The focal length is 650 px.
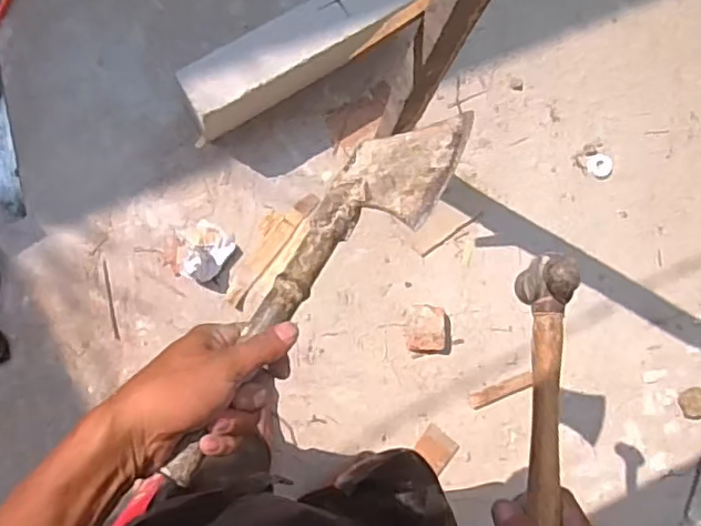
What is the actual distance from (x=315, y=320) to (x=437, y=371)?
28.4 centimetres

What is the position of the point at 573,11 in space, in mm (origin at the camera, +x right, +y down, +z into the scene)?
(508, -571, 1472)

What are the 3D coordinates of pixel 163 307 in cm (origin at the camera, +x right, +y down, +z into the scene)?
(-37.8, 9.1, 131.3)

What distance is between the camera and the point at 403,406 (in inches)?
53.56

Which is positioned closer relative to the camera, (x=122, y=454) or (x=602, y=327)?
(x=122, y=454)

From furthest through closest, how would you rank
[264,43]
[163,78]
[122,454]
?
[163,78]
[264,43]
[122,454]

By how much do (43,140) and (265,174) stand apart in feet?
1.455

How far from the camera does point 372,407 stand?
1.347m

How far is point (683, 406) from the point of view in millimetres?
1394

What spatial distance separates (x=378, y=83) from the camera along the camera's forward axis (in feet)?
4.514

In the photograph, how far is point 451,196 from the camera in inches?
55.30

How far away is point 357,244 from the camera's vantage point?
135.9 centimetres

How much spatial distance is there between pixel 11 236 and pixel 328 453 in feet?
2.492

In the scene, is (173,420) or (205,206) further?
(205,206)

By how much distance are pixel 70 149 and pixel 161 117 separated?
190mm

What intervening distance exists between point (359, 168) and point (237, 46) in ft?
2.551

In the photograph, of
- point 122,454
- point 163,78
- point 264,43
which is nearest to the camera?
point 122,454

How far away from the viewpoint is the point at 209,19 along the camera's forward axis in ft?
4.464

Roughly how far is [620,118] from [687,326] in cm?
48.9

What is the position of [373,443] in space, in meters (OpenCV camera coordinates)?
(0.047, 0.373, 1.342)

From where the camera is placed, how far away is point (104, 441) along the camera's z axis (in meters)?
0.385

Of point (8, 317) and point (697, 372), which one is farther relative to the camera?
point (697, 372)

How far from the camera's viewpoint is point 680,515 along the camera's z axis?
4.591 ft
